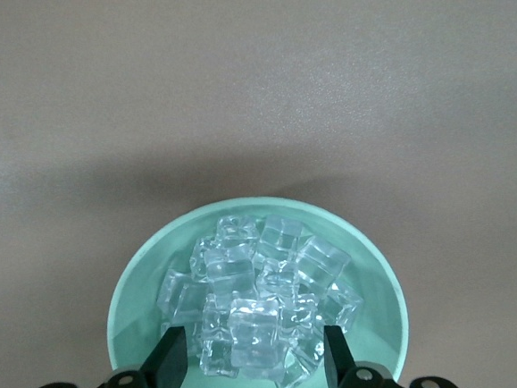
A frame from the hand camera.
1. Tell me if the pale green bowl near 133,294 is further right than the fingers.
no
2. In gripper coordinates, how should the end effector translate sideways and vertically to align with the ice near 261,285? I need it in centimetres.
0.3 to the right / 2.2 up
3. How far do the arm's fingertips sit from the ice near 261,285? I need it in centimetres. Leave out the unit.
2.8
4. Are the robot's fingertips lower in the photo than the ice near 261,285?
yes
